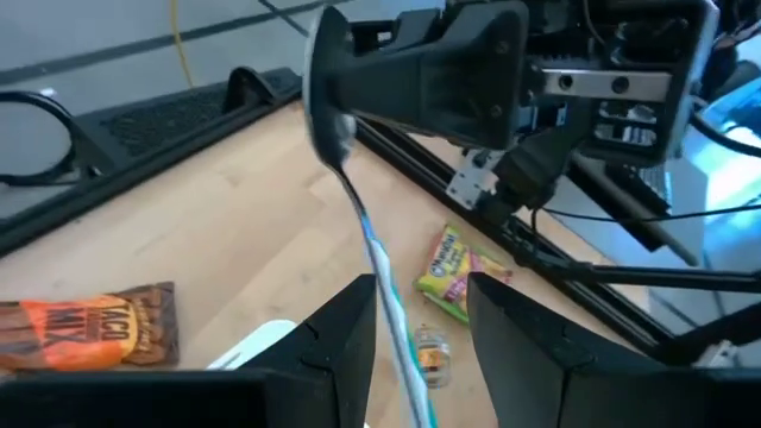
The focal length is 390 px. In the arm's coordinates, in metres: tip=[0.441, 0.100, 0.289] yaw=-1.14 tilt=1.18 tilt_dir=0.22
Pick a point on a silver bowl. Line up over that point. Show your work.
Silver bowl: at (327, 119)
Spot straight below the gripper: below the picture
Error right in the picture ≈ -0.035 m
Error up in the picture ≈ 0.055 m
Picture right, in the arm's axes = (cos(yaw), sin(yaw)) = (cos(-1.14), sin(-1.14)) = (0.418, -0.909)
Picture up, in the arm's axes = (-sin(yaw), cos(yaw)) = (0.909, 0.418)
Move = error right × picture right + error up × picture up = -0.035 × (0.418, -0.909) + 0.055 × (0.909, 0.418) = (0.035, 0.055) m
Target = tip + move = (0.441, 0.100) + (0.035, 0.055) = (0.476, 0.155) m
Distance to move = √(0.035² + 0.055²) = 0.065 m
Lined up before the move (within 0.02 m)? 0.065 ≥ 0.02, so no
